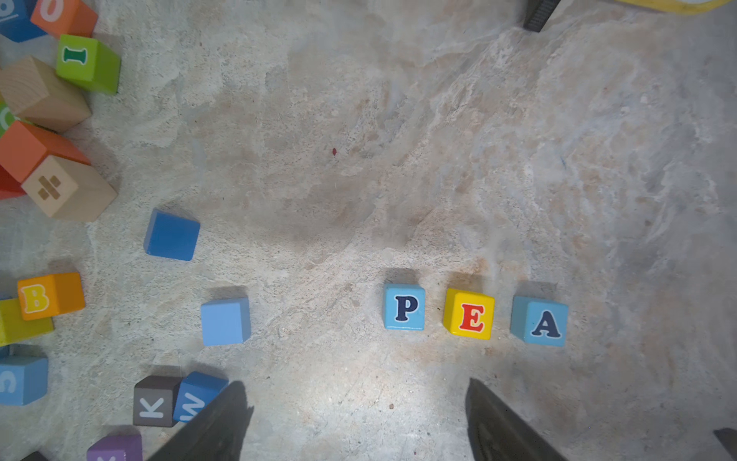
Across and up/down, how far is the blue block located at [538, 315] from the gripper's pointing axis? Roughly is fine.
Right 13 cm, down 4 cm.
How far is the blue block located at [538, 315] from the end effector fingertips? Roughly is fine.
15 cm.
